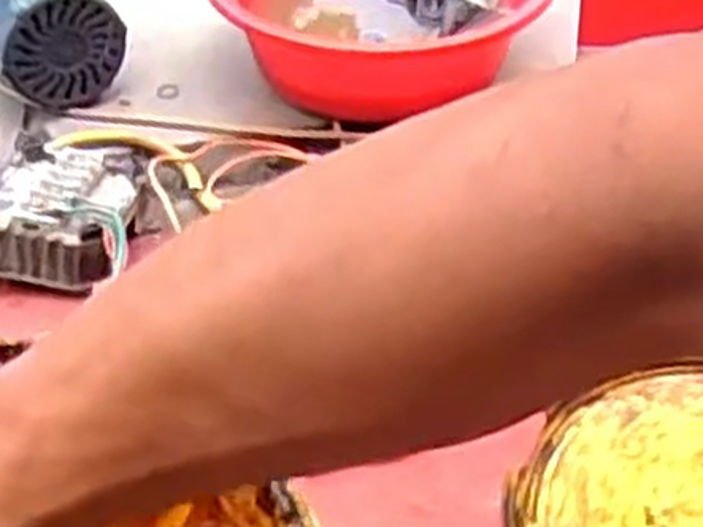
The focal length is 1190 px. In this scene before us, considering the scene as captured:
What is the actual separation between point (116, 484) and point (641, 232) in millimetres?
158

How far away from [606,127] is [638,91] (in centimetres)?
1.1

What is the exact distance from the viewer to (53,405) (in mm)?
325

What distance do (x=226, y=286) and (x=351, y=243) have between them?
3.6cm

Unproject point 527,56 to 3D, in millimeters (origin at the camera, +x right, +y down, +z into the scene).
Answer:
(198, -233, 1317)

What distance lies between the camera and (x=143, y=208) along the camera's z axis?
1.111 metres

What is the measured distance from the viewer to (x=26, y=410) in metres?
0.331

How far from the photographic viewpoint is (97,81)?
1308mm

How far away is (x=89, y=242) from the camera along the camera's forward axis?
101.7 centimetres

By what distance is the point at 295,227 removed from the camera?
286mm

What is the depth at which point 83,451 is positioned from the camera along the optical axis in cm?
32.0

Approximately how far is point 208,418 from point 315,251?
0.056 metres

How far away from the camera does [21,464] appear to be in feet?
1.074

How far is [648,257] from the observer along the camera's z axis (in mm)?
254

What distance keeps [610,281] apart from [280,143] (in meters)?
0.983

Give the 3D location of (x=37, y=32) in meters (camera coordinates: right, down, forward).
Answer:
(-0.332, -0.246, 1.257)

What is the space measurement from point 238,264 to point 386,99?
3.034ft

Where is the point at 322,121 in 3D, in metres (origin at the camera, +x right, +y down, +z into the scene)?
(-0.030, -0.153, 1.267)
